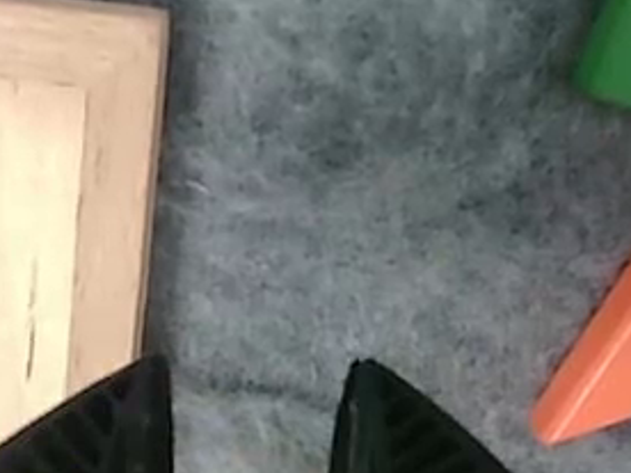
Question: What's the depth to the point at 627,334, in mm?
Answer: 152 mm.

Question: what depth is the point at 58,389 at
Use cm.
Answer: It's about 15.9 cm away.

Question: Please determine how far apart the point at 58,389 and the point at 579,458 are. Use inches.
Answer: Roughly 3.3 in.

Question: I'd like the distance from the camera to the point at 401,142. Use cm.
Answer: I'd estimate 14.9 cm.

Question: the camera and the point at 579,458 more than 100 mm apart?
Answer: Yes

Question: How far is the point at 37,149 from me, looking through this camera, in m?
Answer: Somewhere near 0.146 m.

